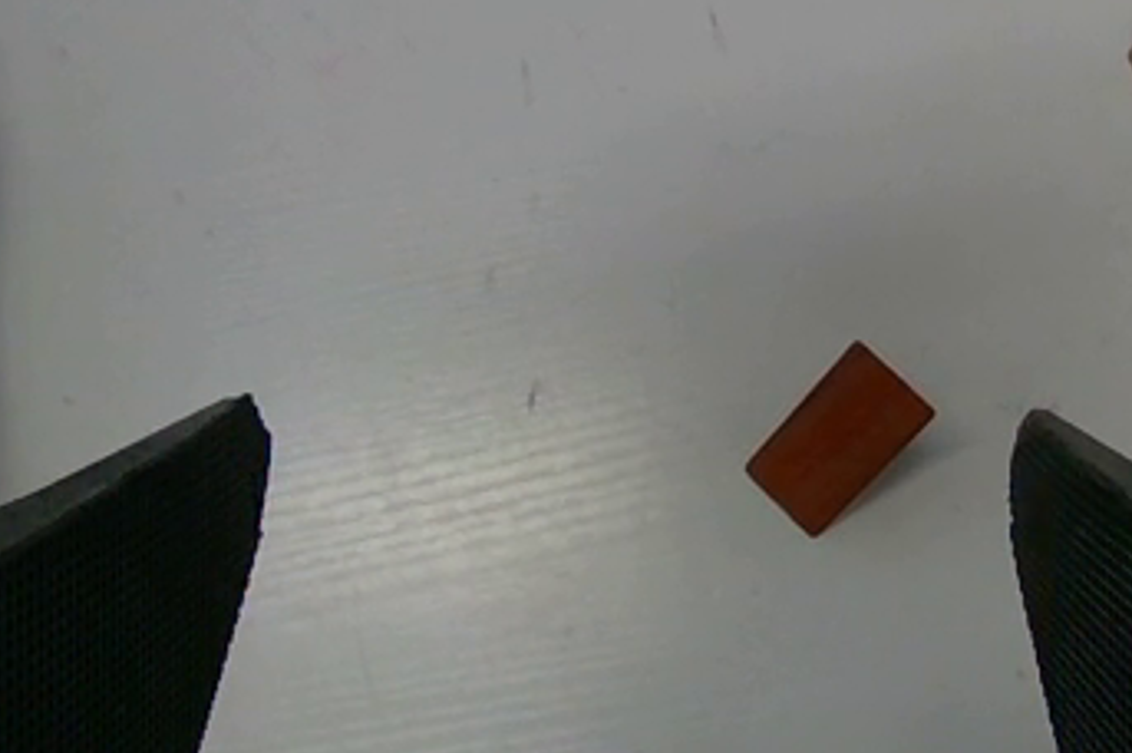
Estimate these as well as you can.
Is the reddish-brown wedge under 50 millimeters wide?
yes
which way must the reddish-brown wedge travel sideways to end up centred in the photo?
left
